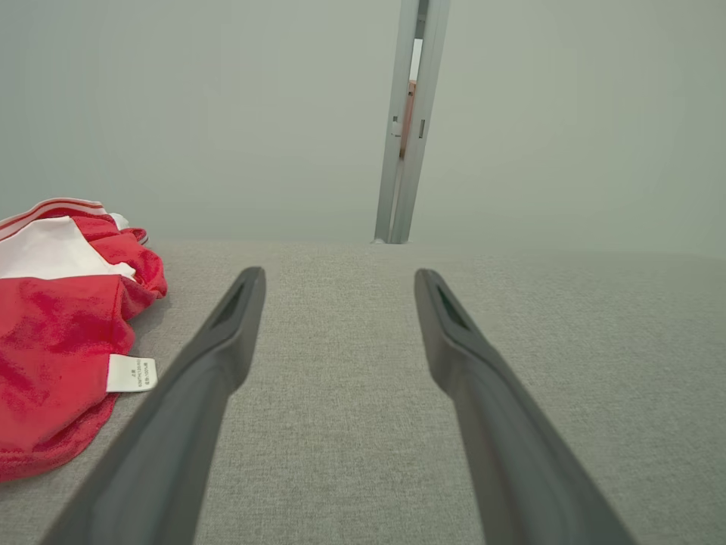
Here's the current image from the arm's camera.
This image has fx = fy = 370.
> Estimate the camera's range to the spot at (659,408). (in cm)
roughly 29.1 centimeters
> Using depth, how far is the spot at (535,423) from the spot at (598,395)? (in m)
roughly 0.280 meters
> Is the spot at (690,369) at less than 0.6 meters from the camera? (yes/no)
yes
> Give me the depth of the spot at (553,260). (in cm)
roughly 52.1 centimeters
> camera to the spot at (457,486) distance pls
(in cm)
roughly 22.3 centimeters
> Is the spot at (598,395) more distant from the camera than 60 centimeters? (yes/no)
no
